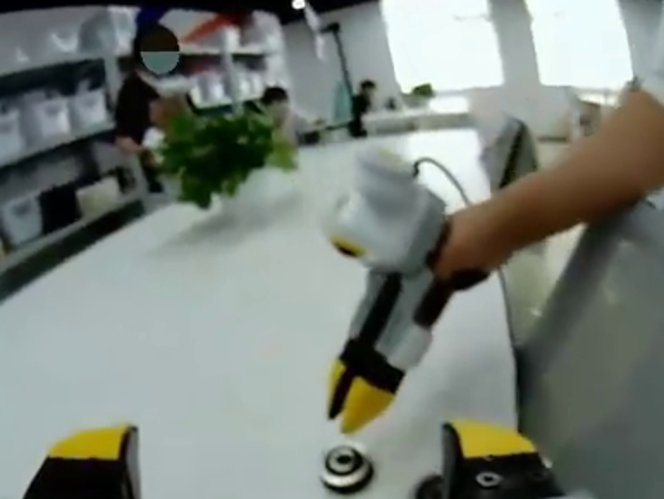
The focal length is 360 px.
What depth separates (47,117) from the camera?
1.594 meters

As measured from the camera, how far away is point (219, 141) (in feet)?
2.628

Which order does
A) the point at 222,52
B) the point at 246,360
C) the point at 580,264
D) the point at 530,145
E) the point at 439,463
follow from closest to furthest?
the point at 439,463
the point at 580,264
the point at 246,360
the point at 530,145
the point at 222,52

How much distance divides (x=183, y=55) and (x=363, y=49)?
2.856 m

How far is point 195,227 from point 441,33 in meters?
4.777

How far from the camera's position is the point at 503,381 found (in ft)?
1.037

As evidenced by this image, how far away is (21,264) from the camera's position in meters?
1.851

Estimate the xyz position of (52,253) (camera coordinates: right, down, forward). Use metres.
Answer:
(-1.993, 0.019, 2.085)

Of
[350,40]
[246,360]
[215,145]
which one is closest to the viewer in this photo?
[246,360]

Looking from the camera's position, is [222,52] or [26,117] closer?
[26,117]

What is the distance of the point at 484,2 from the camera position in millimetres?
3868

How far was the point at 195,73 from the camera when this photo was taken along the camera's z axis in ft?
10.460

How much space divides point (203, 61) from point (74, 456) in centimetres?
392.6

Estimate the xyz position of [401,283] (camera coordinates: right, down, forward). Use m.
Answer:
(0.054, 0.026, 0.282)

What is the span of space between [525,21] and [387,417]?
5405 millimetres

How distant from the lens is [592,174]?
24.2 cm

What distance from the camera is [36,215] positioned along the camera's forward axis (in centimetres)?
178.2

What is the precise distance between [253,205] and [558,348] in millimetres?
770

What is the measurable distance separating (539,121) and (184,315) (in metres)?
5.149

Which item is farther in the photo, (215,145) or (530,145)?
(530,145)

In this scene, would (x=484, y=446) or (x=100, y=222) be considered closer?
(x=484, y=446)

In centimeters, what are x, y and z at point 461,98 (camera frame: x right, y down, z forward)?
(181.6, -202.8, 450.1)

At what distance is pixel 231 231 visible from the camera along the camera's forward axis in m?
0.878
